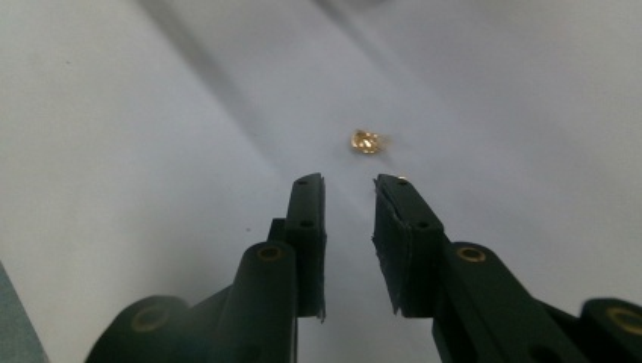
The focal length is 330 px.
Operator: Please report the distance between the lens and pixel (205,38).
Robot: 168 millimeters
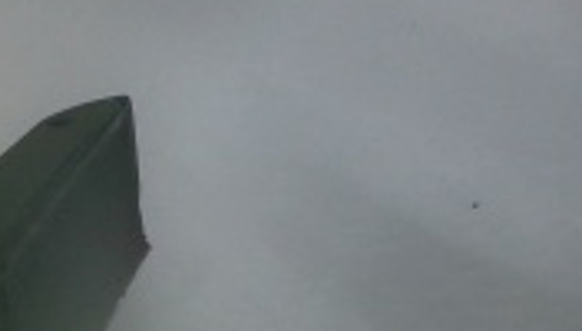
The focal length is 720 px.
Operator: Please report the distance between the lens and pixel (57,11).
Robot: 185 millimeters
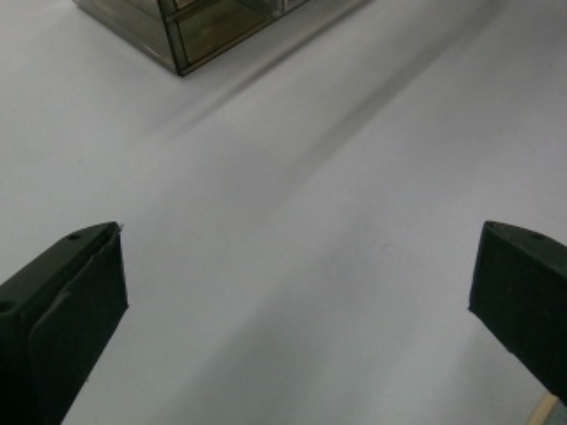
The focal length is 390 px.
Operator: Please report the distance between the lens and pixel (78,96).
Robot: 221 millimeters
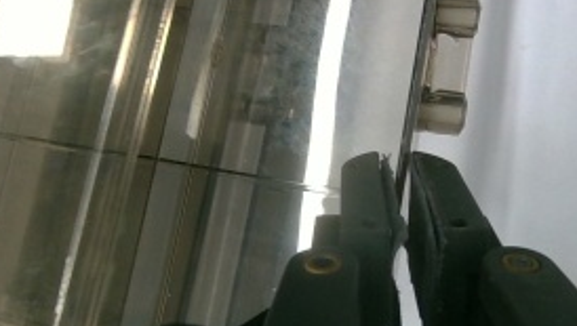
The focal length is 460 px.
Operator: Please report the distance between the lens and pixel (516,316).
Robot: 58 millimeters
